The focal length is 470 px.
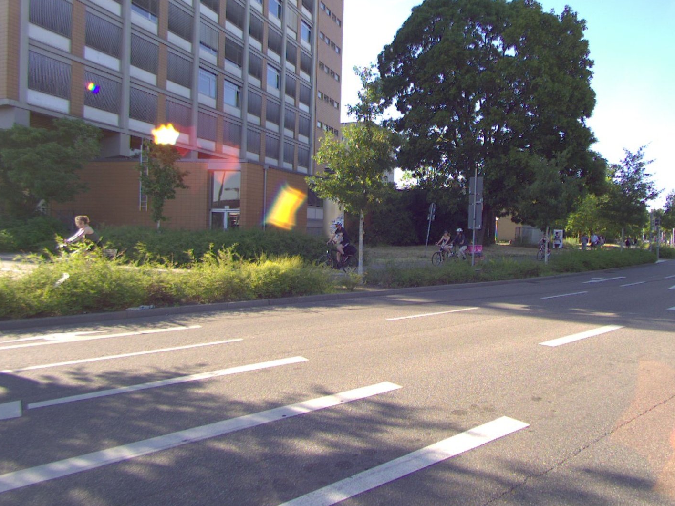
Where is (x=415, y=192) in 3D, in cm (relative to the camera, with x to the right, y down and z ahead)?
(704, -521, 4225)

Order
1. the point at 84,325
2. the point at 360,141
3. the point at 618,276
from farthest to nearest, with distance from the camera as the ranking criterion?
the point at 618,276 > the point at 360,141 > the point at 84,325

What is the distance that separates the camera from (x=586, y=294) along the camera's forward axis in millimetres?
13233

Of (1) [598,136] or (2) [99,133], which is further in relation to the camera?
(1) [598,136]

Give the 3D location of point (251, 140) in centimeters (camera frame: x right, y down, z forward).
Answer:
(-839, -1057, 4639)

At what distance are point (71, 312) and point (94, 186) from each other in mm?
23068

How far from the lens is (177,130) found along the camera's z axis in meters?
37.7

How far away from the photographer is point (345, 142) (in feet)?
44.9

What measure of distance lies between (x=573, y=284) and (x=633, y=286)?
6.08ft

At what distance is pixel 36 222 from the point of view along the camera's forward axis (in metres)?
24.0

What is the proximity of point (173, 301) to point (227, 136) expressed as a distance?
1397 inches

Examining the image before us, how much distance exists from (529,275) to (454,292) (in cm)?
661

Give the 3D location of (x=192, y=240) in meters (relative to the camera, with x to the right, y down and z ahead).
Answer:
(-5.58, -0.47, 18.54)

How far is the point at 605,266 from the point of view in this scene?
23823mm

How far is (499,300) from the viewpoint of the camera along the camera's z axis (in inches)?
461

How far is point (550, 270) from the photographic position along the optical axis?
64.6 feet

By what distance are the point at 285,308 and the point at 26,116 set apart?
24.8m

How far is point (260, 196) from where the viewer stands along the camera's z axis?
88.6 feet

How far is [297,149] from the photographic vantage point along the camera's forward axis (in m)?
54.8

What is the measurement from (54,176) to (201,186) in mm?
6940

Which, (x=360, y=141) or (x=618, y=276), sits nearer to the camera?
(x=360, y=141)

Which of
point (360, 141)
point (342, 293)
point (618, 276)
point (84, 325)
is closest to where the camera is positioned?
point (84, 325)

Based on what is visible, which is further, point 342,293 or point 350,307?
point 342,293
